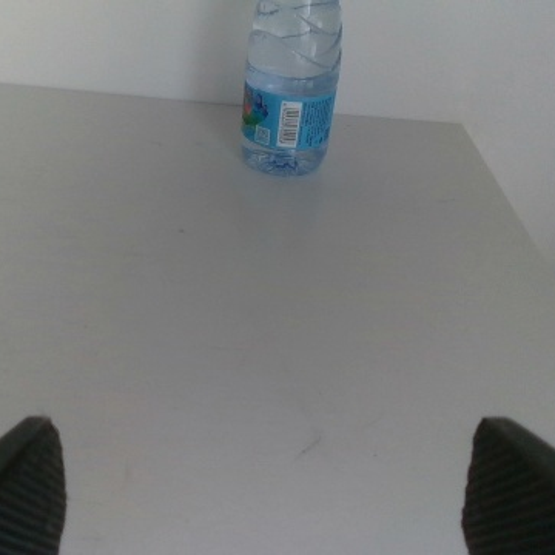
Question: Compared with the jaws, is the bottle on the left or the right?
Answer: right

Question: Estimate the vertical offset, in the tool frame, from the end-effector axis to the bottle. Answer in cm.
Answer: up by 5.9 centimeters

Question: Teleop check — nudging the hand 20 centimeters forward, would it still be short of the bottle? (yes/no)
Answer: yes

